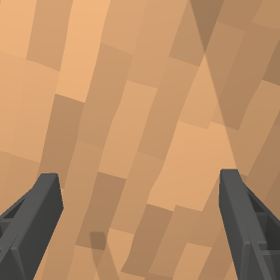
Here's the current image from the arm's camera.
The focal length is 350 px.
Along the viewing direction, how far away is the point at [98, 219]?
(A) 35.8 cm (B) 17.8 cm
B
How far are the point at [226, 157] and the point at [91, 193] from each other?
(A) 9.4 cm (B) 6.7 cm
B
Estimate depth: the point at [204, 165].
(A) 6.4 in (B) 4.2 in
A
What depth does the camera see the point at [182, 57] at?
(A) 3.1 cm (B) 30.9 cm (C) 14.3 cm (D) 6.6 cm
C
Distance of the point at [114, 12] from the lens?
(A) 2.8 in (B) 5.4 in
B
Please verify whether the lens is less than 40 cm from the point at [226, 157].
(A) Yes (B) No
A
